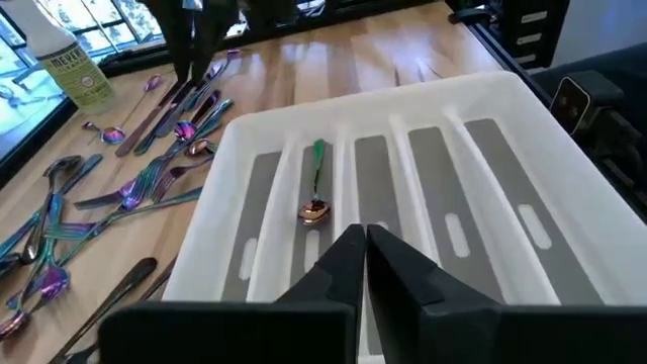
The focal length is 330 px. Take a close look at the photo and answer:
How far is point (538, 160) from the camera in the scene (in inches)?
11.31

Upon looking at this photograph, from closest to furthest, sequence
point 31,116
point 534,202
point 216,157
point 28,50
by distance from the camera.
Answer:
point 534,202
point 216,157
point 28,50
point 31,116

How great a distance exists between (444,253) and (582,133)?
17.5 centimetres

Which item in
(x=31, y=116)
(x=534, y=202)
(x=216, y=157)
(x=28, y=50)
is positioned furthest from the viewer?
(x=31, y=116)

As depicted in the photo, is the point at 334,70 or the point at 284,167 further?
the point at 334,70

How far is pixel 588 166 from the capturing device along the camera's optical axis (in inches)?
9.13

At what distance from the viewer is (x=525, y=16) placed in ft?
2.100

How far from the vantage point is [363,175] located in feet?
1.146

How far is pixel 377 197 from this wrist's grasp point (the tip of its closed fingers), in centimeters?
21.7

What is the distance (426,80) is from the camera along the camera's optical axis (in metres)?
0.457

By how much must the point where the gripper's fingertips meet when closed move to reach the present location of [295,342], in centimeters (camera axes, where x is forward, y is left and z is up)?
(-7.4, 1.3, 0.2)

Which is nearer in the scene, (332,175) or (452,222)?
(452,222)

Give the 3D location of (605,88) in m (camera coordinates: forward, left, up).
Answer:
(0.281, -0.242, 0.084)

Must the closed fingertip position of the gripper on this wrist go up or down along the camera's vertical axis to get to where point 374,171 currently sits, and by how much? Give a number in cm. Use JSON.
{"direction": "up", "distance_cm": 3.4}

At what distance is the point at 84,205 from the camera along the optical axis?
416 mm

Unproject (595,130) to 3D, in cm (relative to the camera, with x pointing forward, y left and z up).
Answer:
(29.2, -24.3, 4.9)

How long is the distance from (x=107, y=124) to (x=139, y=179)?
220mm

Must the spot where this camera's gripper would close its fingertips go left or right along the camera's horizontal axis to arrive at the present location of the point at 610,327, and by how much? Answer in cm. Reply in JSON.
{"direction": "right", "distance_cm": 2.0}

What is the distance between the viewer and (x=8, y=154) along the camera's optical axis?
532 millimetres

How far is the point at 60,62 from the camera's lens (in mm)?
547

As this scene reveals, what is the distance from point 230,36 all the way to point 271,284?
599mm

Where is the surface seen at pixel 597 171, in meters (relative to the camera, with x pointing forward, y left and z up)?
(0.224, -0.188, 0.010)

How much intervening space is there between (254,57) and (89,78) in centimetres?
29.7

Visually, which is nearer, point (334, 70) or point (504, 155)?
point (504, 155)

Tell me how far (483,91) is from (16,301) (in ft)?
1.738

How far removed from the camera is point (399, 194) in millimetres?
316

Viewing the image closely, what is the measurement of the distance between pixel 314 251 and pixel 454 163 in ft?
0.541
